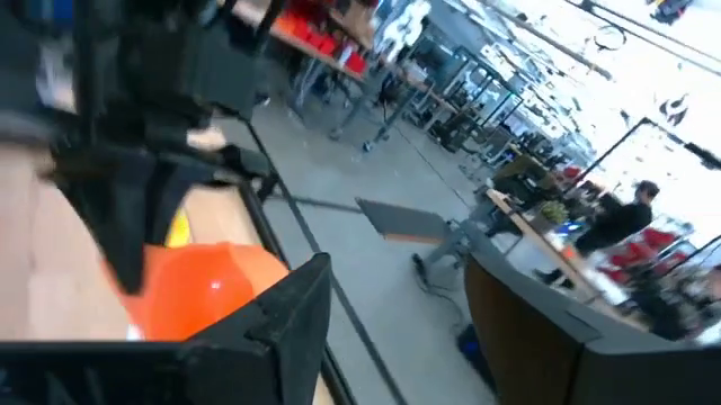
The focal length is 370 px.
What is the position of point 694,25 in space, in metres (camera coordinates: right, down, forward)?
(3.156, -1.709, 3.450)

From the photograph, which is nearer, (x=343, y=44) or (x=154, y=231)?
(x=154, y=231)

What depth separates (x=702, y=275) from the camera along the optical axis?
8.577 feet

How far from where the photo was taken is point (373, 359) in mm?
1759

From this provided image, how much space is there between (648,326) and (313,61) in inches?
136.20

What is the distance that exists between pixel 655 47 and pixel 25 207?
494.7cm

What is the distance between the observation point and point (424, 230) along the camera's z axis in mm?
3418

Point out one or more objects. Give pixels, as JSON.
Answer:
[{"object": "orange cup", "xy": [204, 293]}]

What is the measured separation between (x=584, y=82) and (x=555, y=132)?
2.040 ft

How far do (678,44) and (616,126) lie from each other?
0.895 metres

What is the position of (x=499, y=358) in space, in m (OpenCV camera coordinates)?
(0.032, 0.036, 0.085)

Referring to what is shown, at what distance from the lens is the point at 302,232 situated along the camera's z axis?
2212 mm

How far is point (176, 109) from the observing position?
0.205 m

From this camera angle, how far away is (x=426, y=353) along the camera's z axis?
205.8 centimetres

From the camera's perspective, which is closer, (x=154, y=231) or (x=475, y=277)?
(x=475, y=277)

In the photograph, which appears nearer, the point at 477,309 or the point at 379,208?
the point at 477,309

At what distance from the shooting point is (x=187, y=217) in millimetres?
554

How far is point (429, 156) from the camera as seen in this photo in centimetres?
524.6
